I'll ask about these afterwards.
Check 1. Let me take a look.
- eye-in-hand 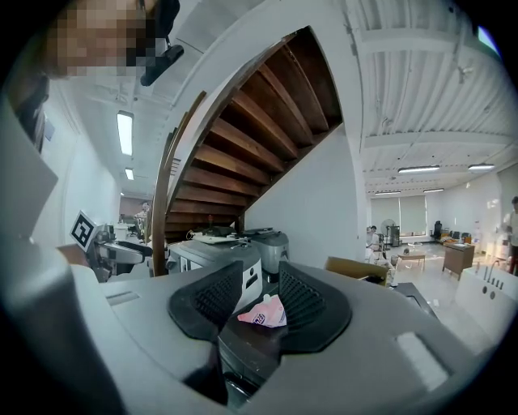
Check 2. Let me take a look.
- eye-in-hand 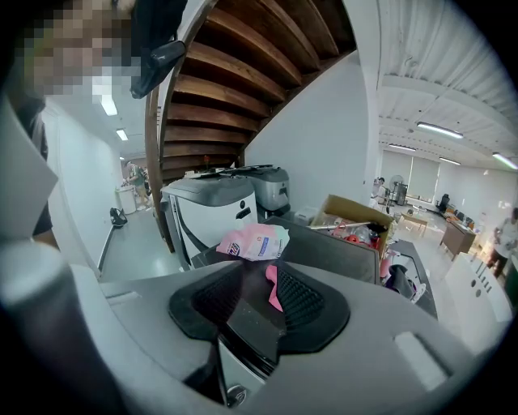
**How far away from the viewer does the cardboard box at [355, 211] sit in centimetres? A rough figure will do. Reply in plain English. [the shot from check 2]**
Maybe 80 cm.

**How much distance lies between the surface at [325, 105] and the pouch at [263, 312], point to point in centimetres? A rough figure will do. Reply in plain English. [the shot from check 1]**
approx 182 cm

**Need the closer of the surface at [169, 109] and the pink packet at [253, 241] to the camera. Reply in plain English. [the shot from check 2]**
It's the pink packet at [253, 241].

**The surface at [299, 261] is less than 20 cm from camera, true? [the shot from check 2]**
nope

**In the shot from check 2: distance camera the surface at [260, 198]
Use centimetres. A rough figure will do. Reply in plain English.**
I'd say 122 cm.

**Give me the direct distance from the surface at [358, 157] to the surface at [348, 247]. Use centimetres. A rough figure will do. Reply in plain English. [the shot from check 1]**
They're about 140 cm apart.

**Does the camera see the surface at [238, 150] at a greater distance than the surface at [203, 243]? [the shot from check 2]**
yep

